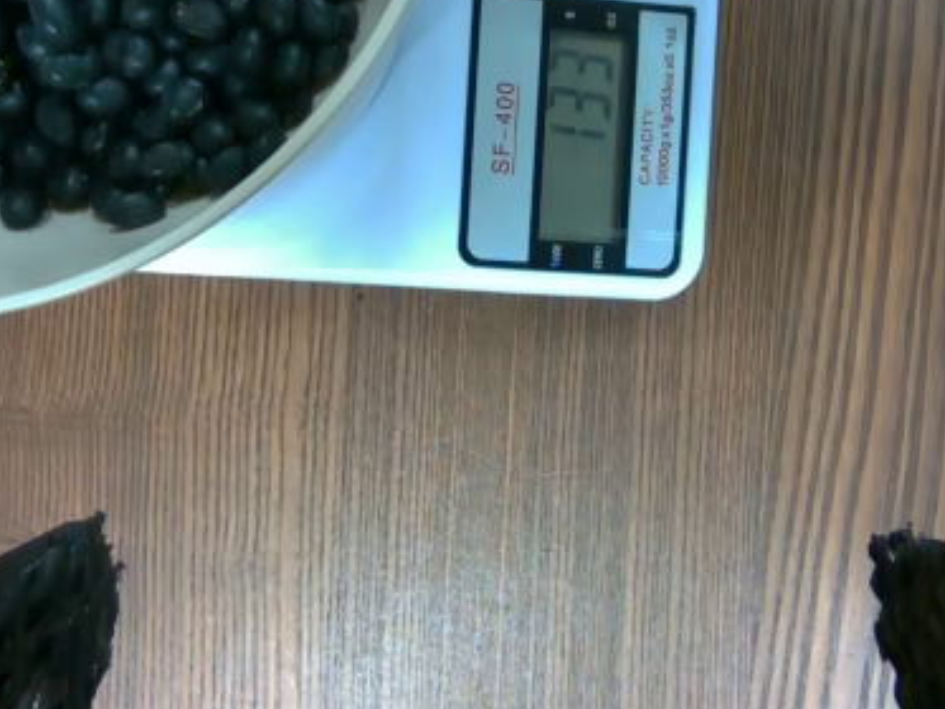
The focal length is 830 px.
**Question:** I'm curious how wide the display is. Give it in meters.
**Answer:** ~0.019m

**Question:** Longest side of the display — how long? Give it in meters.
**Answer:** ~0.051m

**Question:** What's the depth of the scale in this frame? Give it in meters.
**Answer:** ~0.200m

